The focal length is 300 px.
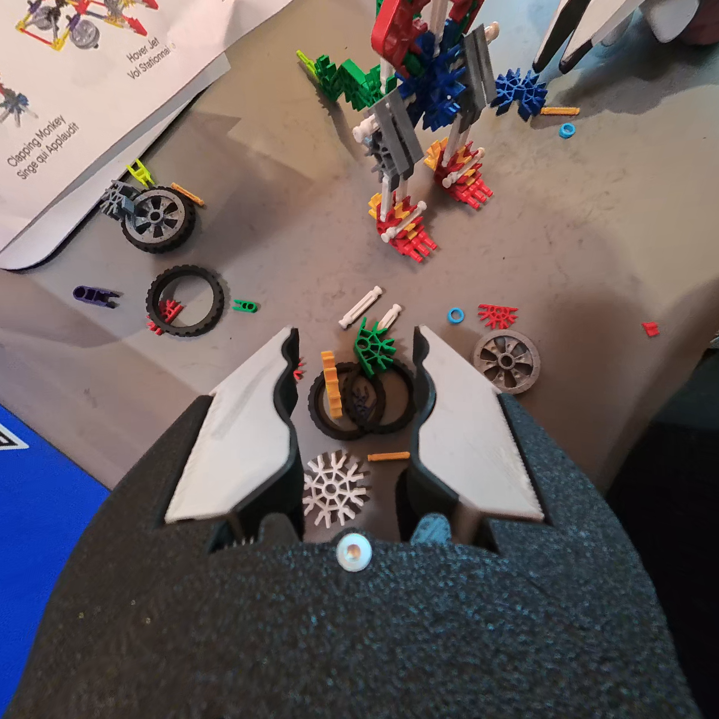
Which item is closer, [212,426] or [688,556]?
[212,426]

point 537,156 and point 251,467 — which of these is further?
point 537,156

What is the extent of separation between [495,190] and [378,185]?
0.079 m

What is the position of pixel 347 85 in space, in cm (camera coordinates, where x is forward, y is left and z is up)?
(18.2, 0.7, 16.5)

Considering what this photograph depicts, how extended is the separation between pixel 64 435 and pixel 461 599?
0.751 feet

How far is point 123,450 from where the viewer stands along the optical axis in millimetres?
175

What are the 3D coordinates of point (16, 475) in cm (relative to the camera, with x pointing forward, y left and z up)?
(13.7, 15.6, -5.2)

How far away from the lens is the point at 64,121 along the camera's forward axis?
10.5 centimetres

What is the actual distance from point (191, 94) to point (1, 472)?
218 mm

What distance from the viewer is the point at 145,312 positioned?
0.190m

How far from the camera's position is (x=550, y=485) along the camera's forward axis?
66 mm

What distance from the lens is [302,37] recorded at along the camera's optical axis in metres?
0.227

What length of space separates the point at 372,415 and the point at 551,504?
115 millimetres

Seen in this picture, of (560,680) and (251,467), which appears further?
(251,467)

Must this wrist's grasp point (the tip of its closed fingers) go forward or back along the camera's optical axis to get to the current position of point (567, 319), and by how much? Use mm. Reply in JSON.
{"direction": "forward", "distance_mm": 33}

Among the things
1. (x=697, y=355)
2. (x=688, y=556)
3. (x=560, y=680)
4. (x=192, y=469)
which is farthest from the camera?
(x=697, y=355)

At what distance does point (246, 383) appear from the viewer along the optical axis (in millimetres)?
96

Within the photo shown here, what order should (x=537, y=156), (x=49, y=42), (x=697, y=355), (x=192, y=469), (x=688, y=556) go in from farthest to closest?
1. (x=537, y=156)
2. (x=697, y=355)
3. (x=688, y=556)
4. (x=49, y=42)
5. (x=192, y=469)

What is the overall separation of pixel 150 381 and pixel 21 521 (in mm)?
82

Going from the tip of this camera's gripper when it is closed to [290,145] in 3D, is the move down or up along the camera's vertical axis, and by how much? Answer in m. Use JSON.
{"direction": "up", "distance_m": 0.134}

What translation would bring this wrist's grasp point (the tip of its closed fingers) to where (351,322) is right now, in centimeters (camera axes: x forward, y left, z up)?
(3.3, 0.5, 0.7)

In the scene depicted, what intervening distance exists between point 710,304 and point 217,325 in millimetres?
304

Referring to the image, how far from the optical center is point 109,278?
0.194m

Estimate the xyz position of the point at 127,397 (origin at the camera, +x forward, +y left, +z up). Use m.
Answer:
(0.180, 0.138, -0.023)

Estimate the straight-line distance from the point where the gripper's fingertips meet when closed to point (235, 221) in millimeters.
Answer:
122

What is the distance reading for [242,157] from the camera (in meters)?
0.209

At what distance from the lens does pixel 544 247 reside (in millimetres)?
194
